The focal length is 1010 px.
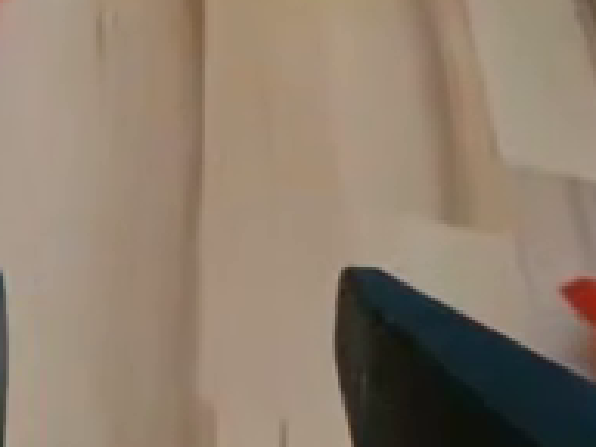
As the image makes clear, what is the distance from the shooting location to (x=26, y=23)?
27.6 cm

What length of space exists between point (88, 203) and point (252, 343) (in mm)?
54

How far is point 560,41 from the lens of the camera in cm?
35.8

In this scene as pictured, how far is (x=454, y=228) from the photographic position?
11.66 inches

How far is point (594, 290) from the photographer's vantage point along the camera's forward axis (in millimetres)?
276

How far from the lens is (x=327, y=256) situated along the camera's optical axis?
10.79 inches

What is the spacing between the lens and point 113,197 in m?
0.258

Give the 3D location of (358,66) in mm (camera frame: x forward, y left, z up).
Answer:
(316, -17, 48)

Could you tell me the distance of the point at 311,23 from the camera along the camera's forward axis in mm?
319

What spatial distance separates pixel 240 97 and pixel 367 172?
0.136ft

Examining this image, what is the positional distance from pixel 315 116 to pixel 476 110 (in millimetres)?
56

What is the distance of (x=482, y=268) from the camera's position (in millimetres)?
292

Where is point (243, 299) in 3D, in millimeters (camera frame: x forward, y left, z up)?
(257, 15, -19)

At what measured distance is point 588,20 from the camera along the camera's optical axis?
370mm

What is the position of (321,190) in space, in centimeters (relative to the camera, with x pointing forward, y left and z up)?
(28.5, -0.5, 0.9)
